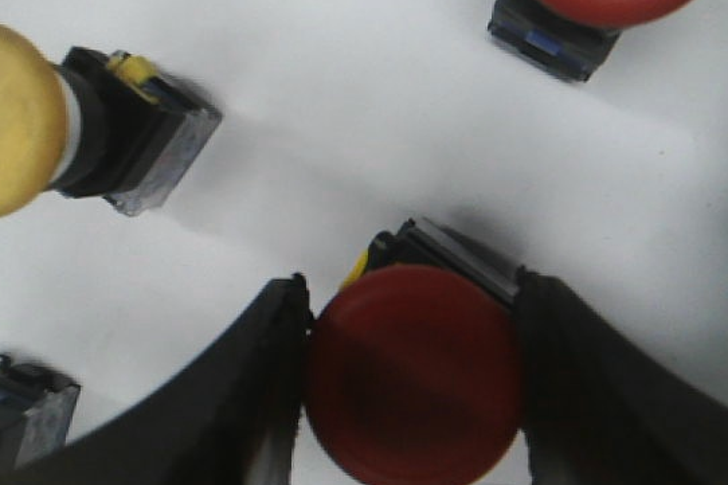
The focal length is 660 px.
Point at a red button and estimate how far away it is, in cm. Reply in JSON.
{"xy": [415, 368], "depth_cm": 11.4}
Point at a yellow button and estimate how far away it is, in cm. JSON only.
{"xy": [22, 100], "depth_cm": 12.3}
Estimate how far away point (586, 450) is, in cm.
8.7
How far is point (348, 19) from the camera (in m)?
0.192
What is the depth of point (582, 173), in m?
0.186
